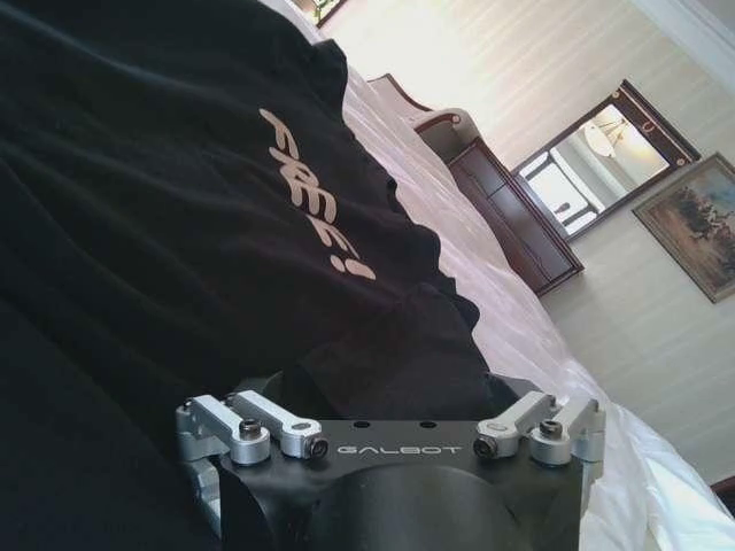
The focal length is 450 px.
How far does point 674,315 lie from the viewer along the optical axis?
2946 millimetres

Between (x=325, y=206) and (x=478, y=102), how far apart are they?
11.859 ft

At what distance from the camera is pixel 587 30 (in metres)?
3.240

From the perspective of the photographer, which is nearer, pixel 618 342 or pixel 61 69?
pixel 61 69

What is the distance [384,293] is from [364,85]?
2.809 feet

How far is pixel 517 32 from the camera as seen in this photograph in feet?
11.316

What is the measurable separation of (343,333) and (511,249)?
2889 mm

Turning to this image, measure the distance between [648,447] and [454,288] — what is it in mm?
945

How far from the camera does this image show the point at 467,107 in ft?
11.801

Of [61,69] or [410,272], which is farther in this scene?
[410,272]

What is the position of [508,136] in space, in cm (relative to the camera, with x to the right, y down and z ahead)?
(112.4, -110.4, 345.6)

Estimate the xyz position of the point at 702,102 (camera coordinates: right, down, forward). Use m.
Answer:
(2.232, -1.159, 2.926)

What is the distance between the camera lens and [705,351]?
2867 millimetres

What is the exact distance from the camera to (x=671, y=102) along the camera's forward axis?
300.3 cm

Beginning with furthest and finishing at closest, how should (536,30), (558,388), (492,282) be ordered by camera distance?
(536,30)
(492,282)
(558,388)

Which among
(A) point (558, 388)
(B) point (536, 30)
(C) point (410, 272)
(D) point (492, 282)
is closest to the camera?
(C) point (410, 272)

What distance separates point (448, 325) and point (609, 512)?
0.959ft

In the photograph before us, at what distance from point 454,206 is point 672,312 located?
268.1 cm

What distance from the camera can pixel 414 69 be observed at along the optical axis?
3807 millimetres

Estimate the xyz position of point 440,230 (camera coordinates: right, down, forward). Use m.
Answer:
(0.119, -0.074, 0.687)

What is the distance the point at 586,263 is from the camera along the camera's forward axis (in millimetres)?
3186

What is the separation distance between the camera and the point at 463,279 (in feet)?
1.948

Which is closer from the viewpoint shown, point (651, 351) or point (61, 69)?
point (61, 69)
